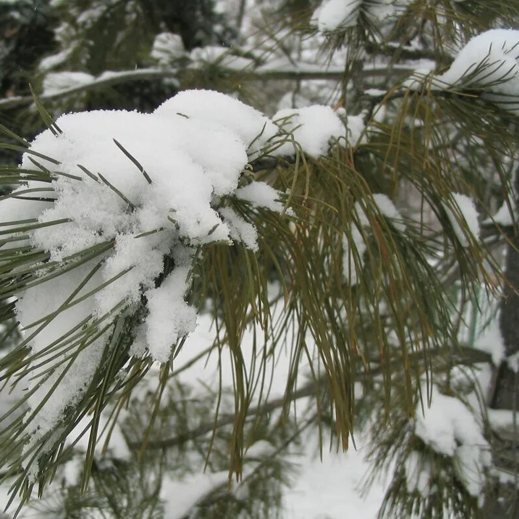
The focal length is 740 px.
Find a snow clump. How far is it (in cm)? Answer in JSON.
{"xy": [134, 228], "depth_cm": 38.1}
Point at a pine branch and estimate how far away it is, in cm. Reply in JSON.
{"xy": [194, 69], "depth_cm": 83.4}
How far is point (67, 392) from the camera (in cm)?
38.0
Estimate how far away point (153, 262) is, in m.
0.380
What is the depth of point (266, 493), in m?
0.896
